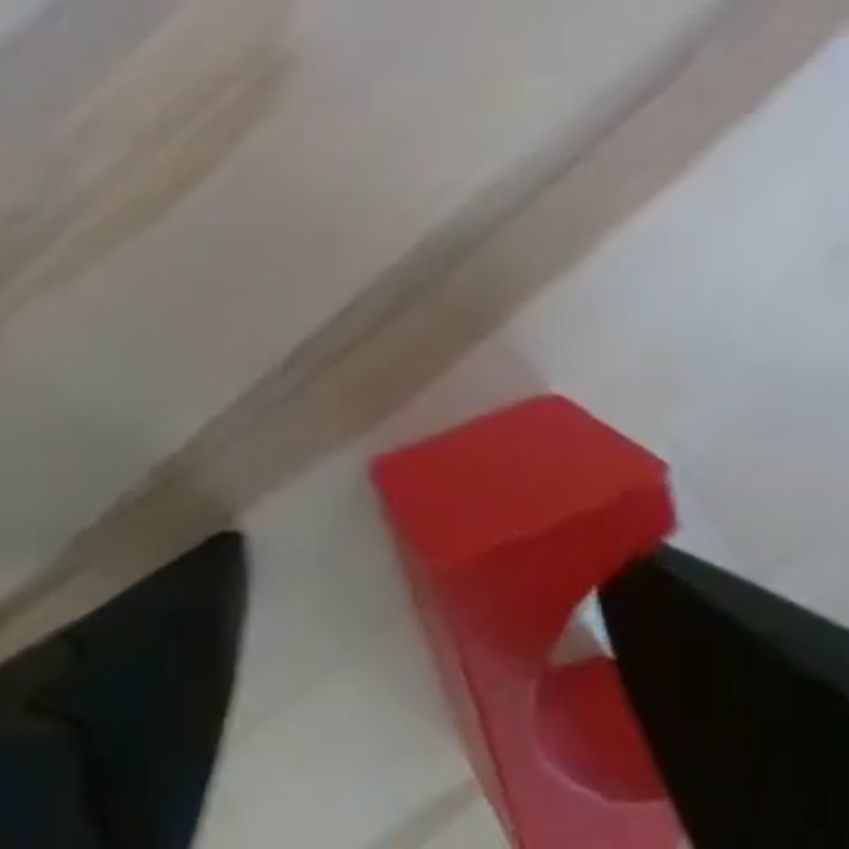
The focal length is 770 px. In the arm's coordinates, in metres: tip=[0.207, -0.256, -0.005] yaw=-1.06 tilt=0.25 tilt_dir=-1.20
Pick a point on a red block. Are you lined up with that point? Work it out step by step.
Red block: pixel (529, 503)
Spot straight below the gripper: (415, 565)
Offset right in the picture ≈ 0.006 m
Offset up in the picture ≈ 0.019 m
Picture right, in the arm's axes = (cos(yaw), sin(yaw)) = (cos(-1.06), sin(-1.06)) = (0.489, -0.872)
Picture up, in the arm's axes = (-sin(yaw), cos(yaw)) = (0.872, 0.489)
Move = offset right · picture right + offset up · picture up = 0.006 · (0.489, -0.872) + 0.019 · (0.872, 0.489) = (0.020, 0.004) m
Goal = tip + move = (0.207, -0.256) + (0.020, 0.004) = (0.227, -0.252) m
Distance to move = √(0.020² + 0.004²) = 0.02040 m
Lined up (within 0.02 m)? 0.02040 ≥ 0.02, so no
